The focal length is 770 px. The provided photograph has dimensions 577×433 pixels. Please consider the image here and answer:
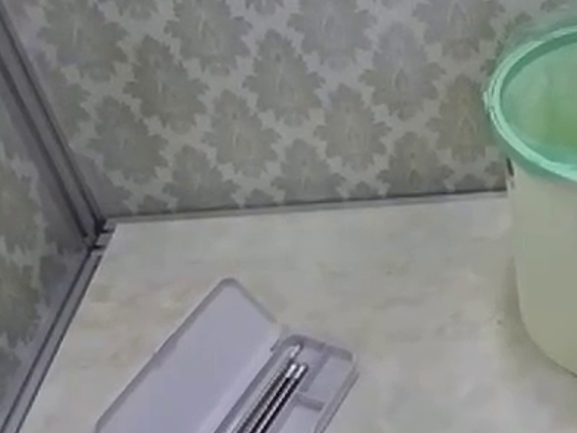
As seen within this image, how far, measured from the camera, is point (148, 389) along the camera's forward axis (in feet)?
2.536

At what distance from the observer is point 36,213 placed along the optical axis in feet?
3.409

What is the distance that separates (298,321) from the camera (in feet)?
2.869

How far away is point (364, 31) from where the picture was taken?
86.7cm

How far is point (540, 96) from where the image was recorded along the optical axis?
0.718 meters

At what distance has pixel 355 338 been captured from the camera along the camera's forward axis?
84.4 centimetres

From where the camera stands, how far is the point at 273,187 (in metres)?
1.051

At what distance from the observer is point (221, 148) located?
1019 mm
